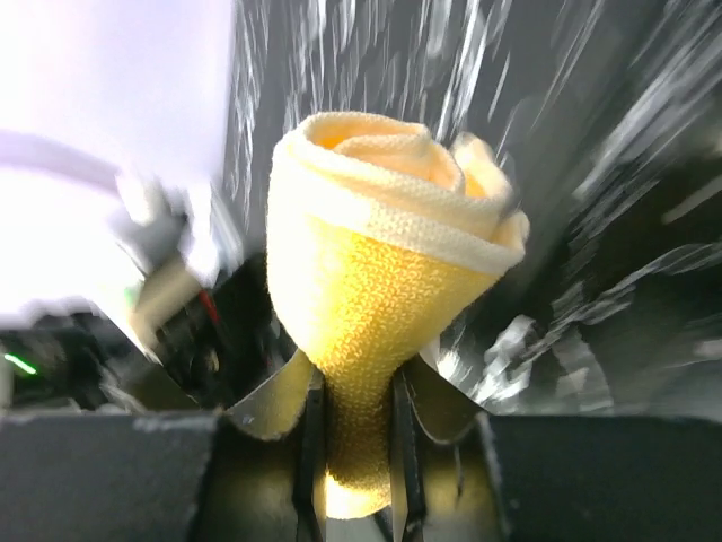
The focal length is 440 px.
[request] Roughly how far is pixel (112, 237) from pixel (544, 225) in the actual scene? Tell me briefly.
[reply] roughly 213 millimetres
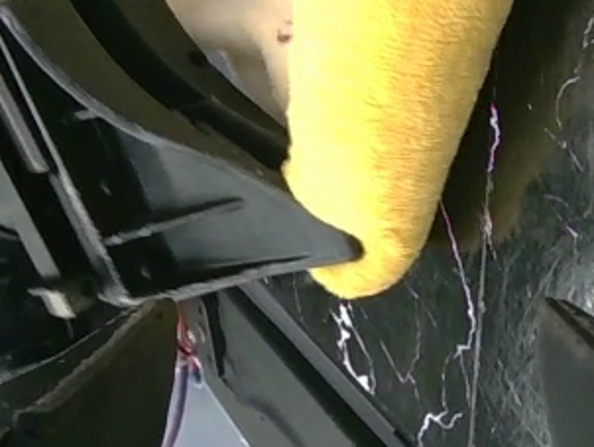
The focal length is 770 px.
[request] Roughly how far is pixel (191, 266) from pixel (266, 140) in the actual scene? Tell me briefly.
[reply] roughly 47 millimetres
